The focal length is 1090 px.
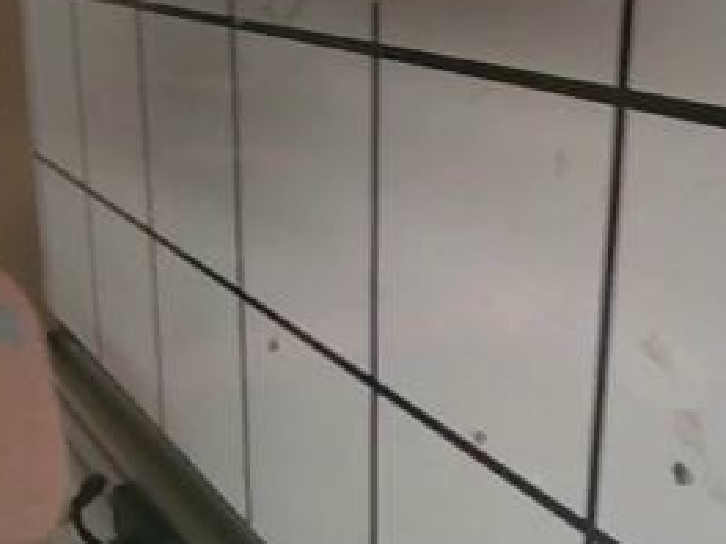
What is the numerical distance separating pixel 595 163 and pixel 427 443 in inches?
4.40

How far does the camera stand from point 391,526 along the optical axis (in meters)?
0.334

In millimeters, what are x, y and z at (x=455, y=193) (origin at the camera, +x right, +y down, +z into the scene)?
(24, -20, 277)

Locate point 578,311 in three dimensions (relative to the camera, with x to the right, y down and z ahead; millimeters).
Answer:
(48, 9, 240)

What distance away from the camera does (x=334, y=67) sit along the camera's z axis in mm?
324

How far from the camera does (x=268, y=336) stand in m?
0.397

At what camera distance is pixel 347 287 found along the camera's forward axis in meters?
0.337

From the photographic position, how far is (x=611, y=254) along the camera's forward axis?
0.228 metres

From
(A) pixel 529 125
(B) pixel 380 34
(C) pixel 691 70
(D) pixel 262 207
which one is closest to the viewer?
(C) pixel 691 70

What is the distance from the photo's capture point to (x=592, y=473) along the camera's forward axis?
0.244m

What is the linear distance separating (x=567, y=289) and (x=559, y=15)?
0.060 metres

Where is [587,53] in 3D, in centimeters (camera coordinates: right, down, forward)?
(4.7, -4.6, 22.6)

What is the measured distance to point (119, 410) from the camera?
592 mm

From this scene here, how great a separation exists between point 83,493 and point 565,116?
1.610ft

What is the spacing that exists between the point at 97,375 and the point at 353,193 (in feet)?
1.120

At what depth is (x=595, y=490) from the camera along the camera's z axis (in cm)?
24.4

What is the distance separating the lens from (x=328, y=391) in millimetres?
360

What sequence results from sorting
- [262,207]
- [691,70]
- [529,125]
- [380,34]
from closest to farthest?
[691,70]
[529,125]
[380,34]
[262,207]

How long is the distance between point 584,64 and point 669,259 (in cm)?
4.6

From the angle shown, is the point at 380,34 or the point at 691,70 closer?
the point at 691,70

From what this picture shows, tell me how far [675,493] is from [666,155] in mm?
70

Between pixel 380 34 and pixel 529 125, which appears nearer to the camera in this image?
pixel 529 125
